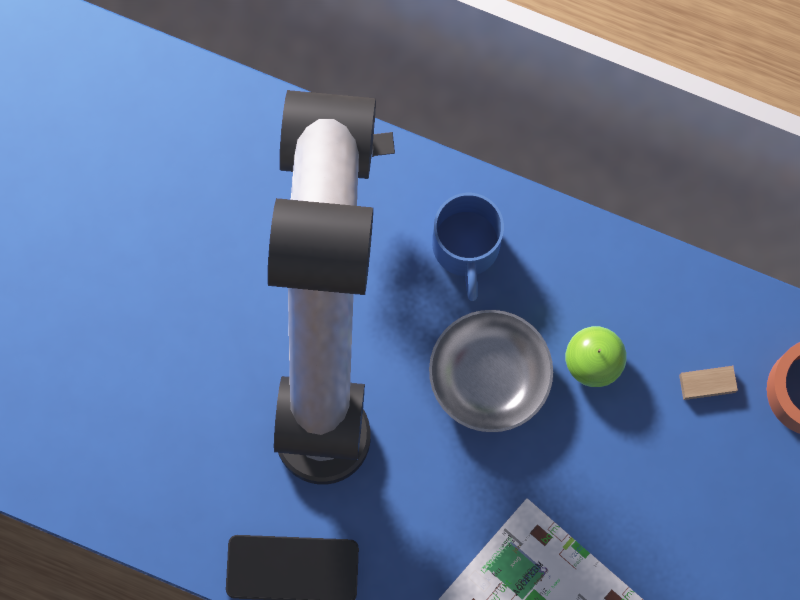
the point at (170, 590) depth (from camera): 2.97 meters
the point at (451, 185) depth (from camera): 2.43 meters
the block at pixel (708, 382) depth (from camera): 2.37 meters
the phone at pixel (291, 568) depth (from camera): 2.33 meters
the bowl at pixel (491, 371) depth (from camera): 2.38 meters
